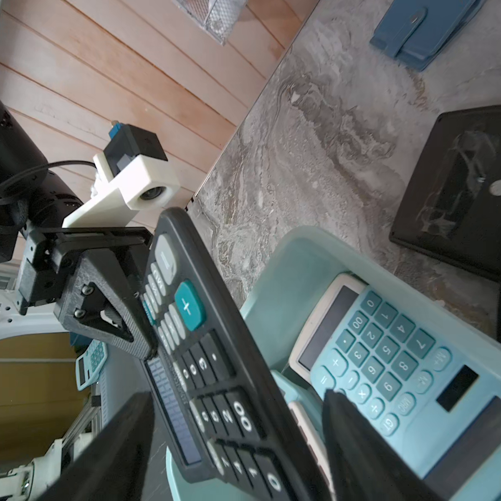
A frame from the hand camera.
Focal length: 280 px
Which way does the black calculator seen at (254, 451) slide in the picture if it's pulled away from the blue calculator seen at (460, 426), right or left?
left
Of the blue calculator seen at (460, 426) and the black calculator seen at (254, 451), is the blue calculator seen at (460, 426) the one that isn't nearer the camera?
yes
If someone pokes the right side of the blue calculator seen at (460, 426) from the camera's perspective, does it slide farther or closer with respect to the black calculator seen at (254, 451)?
closer
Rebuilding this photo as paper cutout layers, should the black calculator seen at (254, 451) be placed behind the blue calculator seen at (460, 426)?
no
